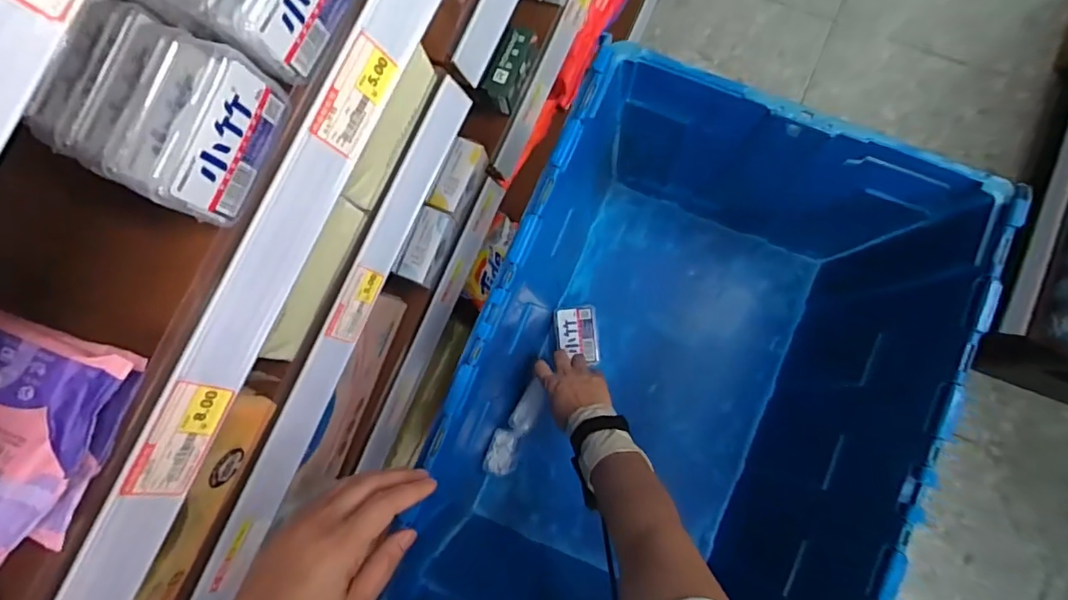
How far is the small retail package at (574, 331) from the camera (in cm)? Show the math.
Endpoints: (590, 305), (590, 365)
True size ≈ 8.4 cm
Size in pixels = 365 - 305 = 60 px
Focal length ≈ 560 px
Depth = focal length * true size / size in pixels = 560 * 8.4 / 60 = 78.4 cm
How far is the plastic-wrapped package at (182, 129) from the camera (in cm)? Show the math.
Endpoints: (236, 51), (158, 204)
True size ≈ 9.4 cm
Size in pixels = sqrt((236 - 158)^2 + (204 - 51)^2) = 172 px
Depth = focal length * true size / size in pixels = 560 * 9.4 / 172 = 30.6 cm
